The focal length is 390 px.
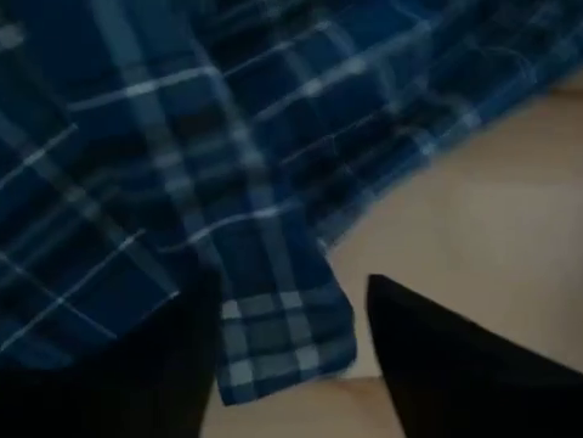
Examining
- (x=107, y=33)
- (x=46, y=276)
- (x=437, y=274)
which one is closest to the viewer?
(x=107, y=33)

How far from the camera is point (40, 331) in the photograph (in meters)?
0.142

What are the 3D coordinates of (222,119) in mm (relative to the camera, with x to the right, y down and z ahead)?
(-20, -28, 110)

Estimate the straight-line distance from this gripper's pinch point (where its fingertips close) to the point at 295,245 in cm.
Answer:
1.4

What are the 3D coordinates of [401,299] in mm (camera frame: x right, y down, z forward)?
(24, 18, 89)

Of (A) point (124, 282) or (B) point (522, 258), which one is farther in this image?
(B) point (522, 258)

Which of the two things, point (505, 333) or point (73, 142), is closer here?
point (73, 142)

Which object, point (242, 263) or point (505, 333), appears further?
point (505, 333)

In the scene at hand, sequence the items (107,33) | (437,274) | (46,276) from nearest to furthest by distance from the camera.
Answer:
1. (107,33)
2. (46,276)
3. (437,274)

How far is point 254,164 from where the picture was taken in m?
0.114

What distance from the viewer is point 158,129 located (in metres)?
0.105

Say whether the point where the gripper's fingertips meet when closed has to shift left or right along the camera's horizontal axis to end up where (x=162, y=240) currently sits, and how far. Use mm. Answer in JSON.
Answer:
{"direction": "left", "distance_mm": 39}

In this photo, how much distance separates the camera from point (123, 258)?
0.145m

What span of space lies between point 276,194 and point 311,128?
50 mm

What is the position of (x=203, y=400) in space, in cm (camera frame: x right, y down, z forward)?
(-1.9, 4.0, 8.4)

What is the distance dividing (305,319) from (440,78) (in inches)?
4.73

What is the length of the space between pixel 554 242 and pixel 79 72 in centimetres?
21.8

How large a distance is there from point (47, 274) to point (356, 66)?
14.2 centimetres

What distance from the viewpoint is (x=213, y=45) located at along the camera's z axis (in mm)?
144

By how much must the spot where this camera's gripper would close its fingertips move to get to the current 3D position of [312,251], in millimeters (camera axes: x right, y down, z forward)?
(5, -9, 12)

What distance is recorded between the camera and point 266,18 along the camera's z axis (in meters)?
0.151

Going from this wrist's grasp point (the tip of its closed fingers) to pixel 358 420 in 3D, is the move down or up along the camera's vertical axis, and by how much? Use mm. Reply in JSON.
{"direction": "down", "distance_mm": 77}

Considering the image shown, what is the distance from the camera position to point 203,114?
0.108 metres

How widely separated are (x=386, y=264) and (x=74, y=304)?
134 mm

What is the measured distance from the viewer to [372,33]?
0.522 feet

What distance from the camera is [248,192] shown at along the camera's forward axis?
0.113 meters

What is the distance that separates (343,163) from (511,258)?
10.3 centimetres
